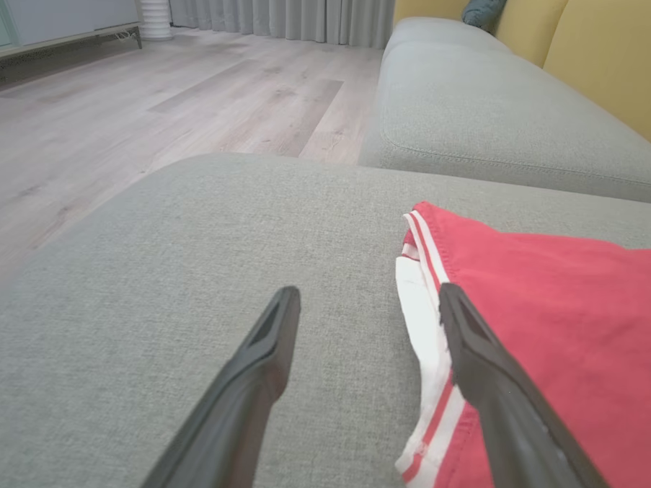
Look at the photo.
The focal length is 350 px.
Work out how far the spot at (25, 126) is from the camera's viewpoint. 143.8 cm
distance from camera to the spot at (520, 314)? 16.4 cm
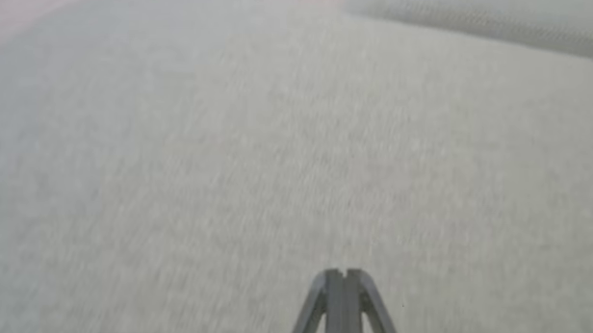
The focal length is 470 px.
Work out how far the spot at (405, 113) is from the camera's viewpoint. 26.3 cm
distance from camera to the spot at (580, 122)? 27.0 cm
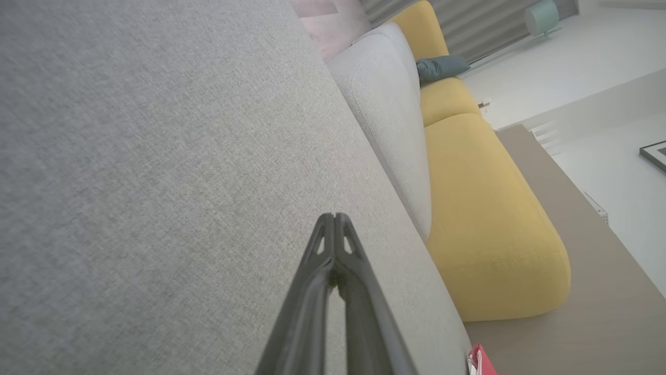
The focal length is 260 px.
Work out how far the spot at (342, 223) is from the camera's viewpoint. 9.5 cm
distance from camera to the spot at (220, 293)? 13.6 cm
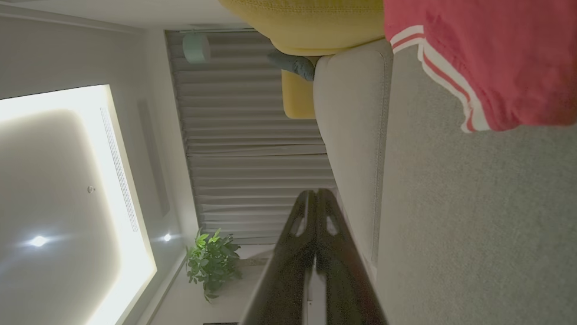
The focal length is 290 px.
Work out how far the spot at (540, 278) is from the camera's viewpoint. 13.1 cm
distance from camera to the spot at (179, 154)? 396.6 cm
